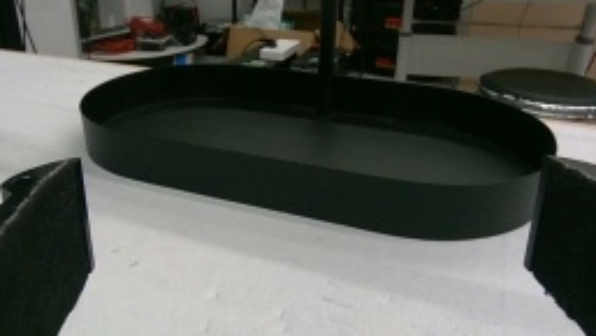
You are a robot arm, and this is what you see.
> For pixel column 515, row 103 and pixel column 446, row 135, how much farther from the camera is the first?
1. 153.7 cm
2. 291.1 cm
3. 81.1 cm
4. 551.2 cm
3
> In this image, which is closer: pixel column 527, row 156 or pixel column 86, row 330?
1. pixel column 527, row 156
2. pixel column 86, row 330
2
> Pixel column 93, row 174 closer than 10 cm to the lens?
1. Yes
2. No
2
> how far pixel column 527, row 156 from pixel column 86, row 330
1. 8.1 cm
2. 14.5 cm
3. 25.9 cm
4. 46.3 cm
3
> For this image, determine the depth of pixel column 279, row 79.
1. 39.3 cm
2. 18.7 cm
3. 8.9 cm
1
> For this image, determine the depth of pixel column 416, row 200.
1. 23.2 cm
2. 41.8 cm
1
